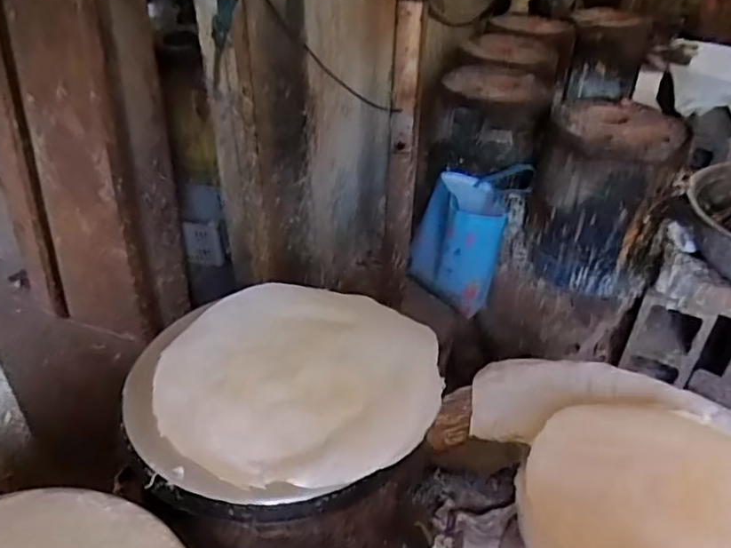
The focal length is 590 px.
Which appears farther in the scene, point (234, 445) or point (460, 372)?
point (460, 372)

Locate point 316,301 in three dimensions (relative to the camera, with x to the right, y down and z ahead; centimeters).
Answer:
(-7.5, 4.2, 90.4)

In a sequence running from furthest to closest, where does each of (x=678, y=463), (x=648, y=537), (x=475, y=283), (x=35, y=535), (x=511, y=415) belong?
(x=475, y=283) → (x=511, y=415) → (x=678, y=463) → (x=648, y=537) → (x=35, y=535)

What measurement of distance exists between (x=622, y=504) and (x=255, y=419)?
0.530 meters

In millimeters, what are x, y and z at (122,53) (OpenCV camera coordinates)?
(-636, -575, 1565)

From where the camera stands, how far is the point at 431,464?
2.808 ft

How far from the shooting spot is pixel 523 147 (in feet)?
6.072

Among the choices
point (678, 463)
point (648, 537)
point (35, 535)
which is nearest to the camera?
point (35, 535)

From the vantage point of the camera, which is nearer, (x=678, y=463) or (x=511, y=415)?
(x=678, y=463)

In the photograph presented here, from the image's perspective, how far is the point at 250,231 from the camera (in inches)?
66.80

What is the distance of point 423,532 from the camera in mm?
1097

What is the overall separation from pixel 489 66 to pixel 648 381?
4.777ft

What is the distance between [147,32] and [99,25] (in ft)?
0.379

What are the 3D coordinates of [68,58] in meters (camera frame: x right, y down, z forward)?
(-0.809, -0.588, 1.635)

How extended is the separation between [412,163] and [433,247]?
503mm

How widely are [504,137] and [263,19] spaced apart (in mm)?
788

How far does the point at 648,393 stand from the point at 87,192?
5.375ft

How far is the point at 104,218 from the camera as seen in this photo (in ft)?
6.063

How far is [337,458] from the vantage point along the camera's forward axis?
671 mm

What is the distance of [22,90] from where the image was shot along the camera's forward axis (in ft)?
5.875

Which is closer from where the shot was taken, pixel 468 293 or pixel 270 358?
pixel 270 358

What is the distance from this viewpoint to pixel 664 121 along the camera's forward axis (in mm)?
1754

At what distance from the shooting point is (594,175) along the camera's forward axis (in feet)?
5.432
